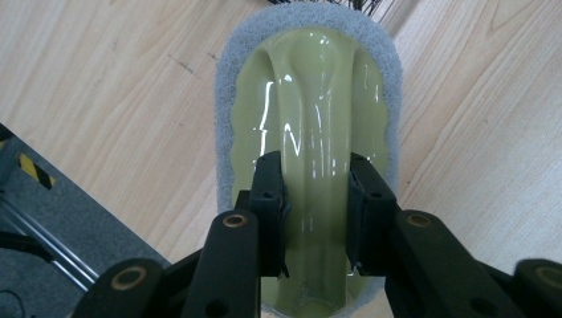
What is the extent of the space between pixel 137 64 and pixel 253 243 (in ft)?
0.81

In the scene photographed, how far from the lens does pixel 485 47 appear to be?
192 mm

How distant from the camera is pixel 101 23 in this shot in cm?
26.5

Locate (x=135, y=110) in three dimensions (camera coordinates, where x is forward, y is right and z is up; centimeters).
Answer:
(25.1, -12.7, 4.3)

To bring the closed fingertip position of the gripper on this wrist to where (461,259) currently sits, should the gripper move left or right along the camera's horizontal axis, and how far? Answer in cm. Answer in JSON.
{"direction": "right", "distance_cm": 2.8}

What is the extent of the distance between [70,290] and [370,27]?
1.44 m

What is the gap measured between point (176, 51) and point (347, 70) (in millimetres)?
201

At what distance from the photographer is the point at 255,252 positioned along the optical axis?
6.2 cm

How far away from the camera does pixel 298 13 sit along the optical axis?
109 mm

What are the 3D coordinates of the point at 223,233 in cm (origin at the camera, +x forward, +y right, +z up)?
(6.8, -1.4, -1.8)

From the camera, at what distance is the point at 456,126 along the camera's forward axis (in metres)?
0.20

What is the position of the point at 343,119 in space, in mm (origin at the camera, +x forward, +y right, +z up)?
(86, 19, 12)

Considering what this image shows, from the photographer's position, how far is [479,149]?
19.2cm

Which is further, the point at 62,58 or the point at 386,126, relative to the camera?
the point at 62,58

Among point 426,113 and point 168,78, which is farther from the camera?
point 168,78

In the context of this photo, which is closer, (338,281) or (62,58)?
(338,281)

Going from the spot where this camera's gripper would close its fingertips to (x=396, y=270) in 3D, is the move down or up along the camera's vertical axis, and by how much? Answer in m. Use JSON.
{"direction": "down", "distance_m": 0.021}

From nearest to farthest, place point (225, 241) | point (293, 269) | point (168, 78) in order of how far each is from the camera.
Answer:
point (225, 241), point (293, 269), point (168, 78)

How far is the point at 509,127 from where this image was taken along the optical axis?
18.8 centimetres

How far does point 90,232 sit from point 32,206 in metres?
0.31

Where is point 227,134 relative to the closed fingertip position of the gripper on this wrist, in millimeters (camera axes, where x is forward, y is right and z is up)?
(10, -33, 18)

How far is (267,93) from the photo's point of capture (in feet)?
0.32

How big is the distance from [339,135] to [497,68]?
0.567 ft

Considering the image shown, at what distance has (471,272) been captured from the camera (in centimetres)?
5.5

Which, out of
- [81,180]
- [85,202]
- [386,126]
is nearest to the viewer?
[386,126]

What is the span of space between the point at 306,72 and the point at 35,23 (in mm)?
341

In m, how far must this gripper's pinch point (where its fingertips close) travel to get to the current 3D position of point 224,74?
0.06
